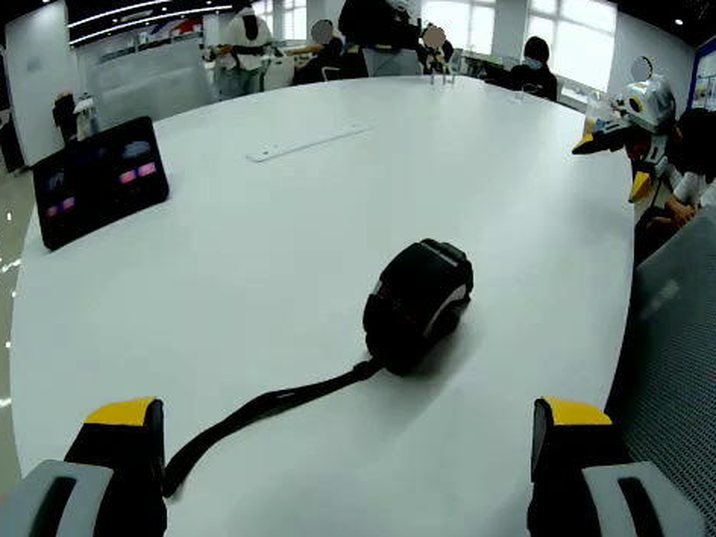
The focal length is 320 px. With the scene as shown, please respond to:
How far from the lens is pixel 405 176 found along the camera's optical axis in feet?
1.624

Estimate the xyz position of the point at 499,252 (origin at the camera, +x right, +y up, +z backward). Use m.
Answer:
(0.167, 0.018, -0.354)

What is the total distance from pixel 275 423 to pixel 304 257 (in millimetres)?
182

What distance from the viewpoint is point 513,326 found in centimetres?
27.0

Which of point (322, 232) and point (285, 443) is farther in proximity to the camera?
point (322, 232)

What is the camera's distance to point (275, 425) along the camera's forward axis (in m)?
0.200

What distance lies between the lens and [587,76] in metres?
3.577

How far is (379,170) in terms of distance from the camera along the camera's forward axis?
0.507 m

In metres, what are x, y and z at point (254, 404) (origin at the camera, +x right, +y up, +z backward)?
(-0.072, -0.095, -0.203)

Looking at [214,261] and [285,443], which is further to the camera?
[214,261]

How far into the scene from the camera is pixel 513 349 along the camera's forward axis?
0.825ft

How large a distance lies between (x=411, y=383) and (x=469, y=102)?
1159 mm

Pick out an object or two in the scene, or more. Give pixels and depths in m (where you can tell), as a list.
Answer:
- grey mesh chair [709,343]
- tape measure [416,304]: 0.199 m

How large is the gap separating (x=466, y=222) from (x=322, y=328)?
0.243 meters

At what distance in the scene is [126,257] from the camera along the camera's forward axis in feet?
1.067

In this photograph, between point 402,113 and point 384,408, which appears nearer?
point 384,408

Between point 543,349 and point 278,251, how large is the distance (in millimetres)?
286

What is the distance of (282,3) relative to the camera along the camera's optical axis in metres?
5.045
